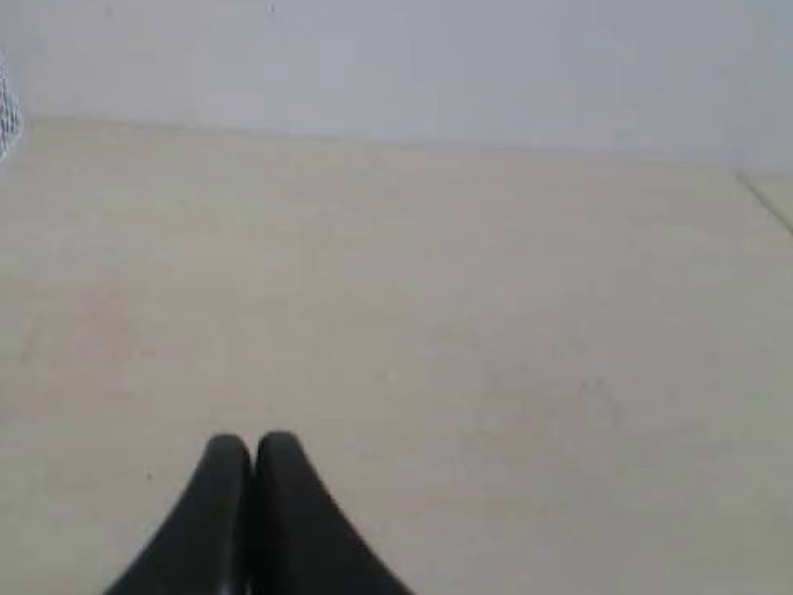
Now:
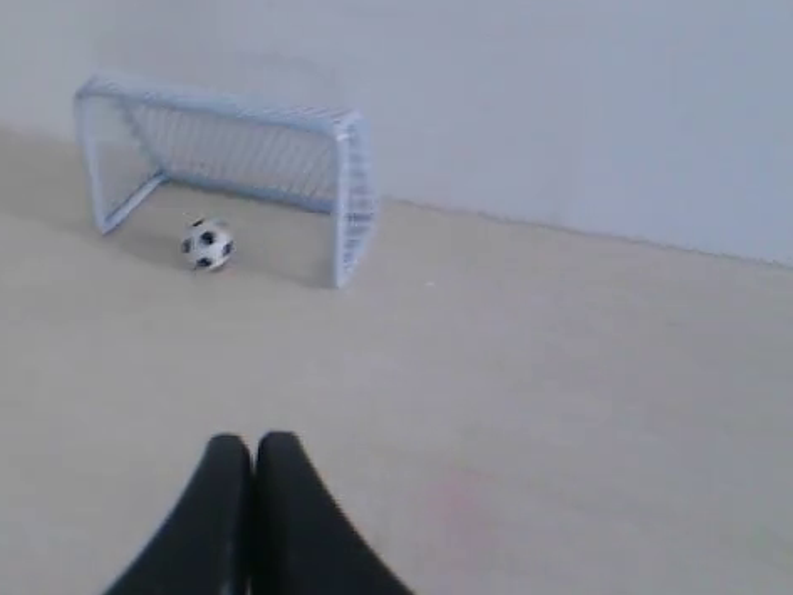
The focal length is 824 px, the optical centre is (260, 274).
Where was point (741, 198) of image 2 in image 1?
[327, 78]
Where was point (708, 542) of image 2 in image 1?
[310, 307]
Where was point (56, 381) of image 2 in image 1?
out of view
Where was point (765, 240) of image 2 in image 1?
[350, 115]
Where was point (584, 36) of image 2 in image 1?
out of view
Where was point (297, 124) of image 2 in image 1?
out of view
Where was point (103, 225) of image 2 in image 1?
out of view
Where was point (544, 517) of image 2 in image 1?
[178, 311]
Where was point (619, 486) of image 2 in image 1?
[241, 283]
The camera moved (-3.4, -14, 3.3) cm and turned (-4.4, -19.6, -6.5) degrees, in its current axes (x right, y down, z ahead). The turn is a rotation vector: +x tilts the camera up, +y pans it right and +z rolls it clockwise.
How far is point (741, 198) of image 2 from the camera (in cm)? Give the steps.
Match in image 1: (327, 78)
Lens distortion: small
Without the rotation = (327, 78) rotated by (4.4, 19.6, 6.5) degrees = (666, 13)
Parallax in y = 13 - 198 = -185 px
Pixels from centre = 13 - 274 = -261 px
Depth = (focal length * move down - pixels from centre * move ahead) / parallax = (824 * (-14) - (-261) * 3.3) / (-185) = (-11536 - (-861.3)) / (-185) = -10674.7 / (-185) = 57.7 cm
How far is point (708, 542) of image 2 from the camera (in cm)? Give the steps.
Match in image 1: (310, 307)
Lens distortion: small
Without the rotation = (310, 307) rotated by (4.4, 19.6, 6.5) degrees = (610, 266)
Parallax in y = 266 - 542 = -276 px
Pixels from centre = 266 - 274 = -8 px
Depth = (focal length * move down - pixels from centre * move ahead) / parallax = (824 * (-14) - (-8) * 3.3) / (-276) = (-11536 - (-26.4)) / (-276) = -11509.6 / (-276) = 41.7 cm
